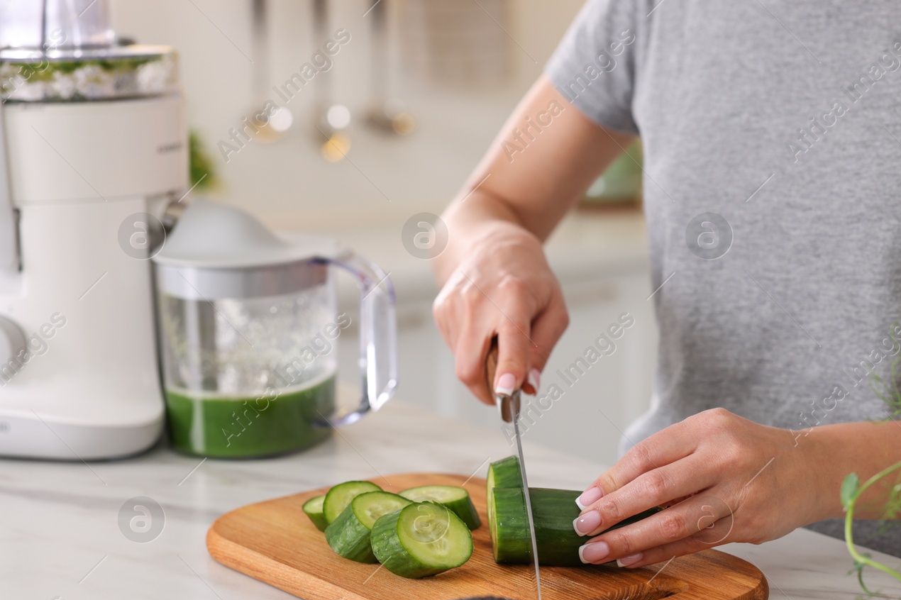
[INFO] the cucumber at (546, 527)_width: 4 centimeters.
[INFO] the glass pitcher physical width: 18 centimeters.
